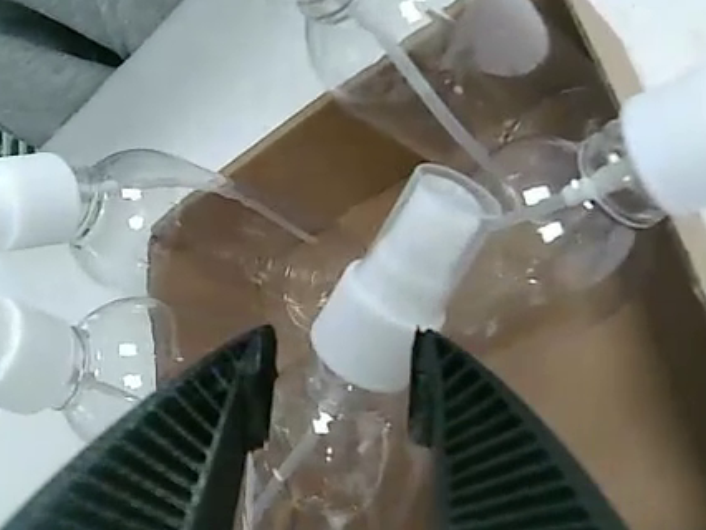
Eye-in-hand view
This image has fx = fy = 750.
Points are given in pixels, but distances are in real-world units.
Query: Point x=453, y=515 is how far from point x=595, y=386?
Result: 5.1 in or so.
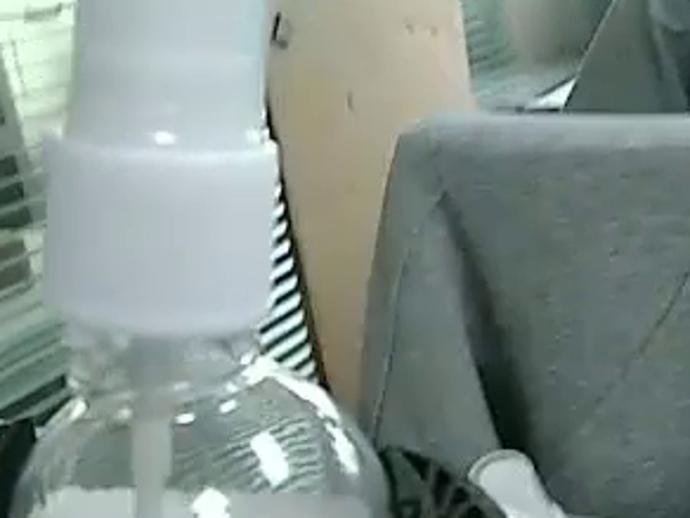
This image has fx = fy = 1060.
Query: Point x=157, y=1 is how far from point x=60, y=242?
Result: 1.0 in or so.
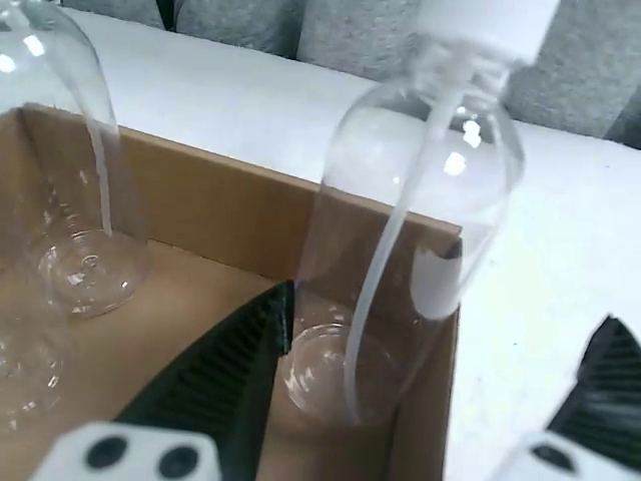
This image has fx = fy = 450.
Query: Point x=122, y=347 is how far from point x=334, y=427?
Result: 3.2 in or so.
